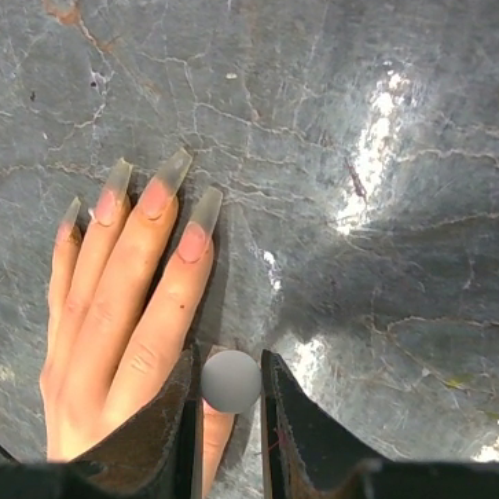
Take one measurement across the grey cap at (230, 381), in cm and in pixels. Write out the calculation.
Physical size: about 1.5 cm
Opposite edges: (230, 351), (230, 413)
Size in pixels = 413 - 351 = 62 px
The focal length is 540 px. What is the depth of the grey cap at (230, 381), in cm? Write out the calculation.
Depth = focal length * physical size / size in pixels = 540 * 1.5 / 62 = 13.1 cm
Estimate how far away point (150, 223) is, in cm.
16.0
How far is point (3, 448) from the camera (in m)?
0.375
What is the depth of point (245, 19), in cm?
12.6
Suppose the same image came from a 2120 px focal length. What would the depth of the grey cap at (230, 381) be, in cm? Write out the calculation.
Depth = focal length * physical size / size in pixels = 2120 * 1.5 / 62 = 51.3 cm
